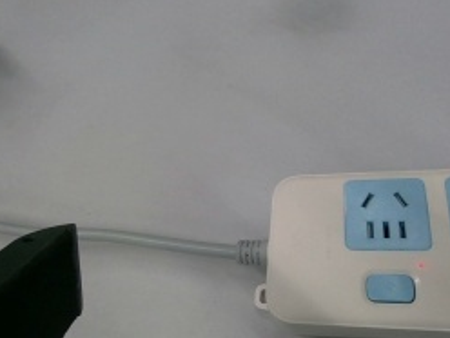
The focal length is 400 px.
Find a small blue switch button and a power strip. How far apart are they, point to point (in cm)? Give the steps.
Small blue switch button: at (391, 288), depth ≈ 15.2 cm
Power strip: at (371, 229), depth ≈ 16.6 cm
Offset across the image ≈ 2.2 cm
Depth offset = 16.6 − 15.2 = 1.4 cm
Straight-line distance = √(offset across the image² + depth offset²) = √(2.2² + 1.4²) = 2.6 cm
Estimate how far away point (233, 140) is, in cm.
24.2
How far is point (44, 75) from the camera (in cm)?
32.9
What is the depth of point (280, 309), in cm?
16.1
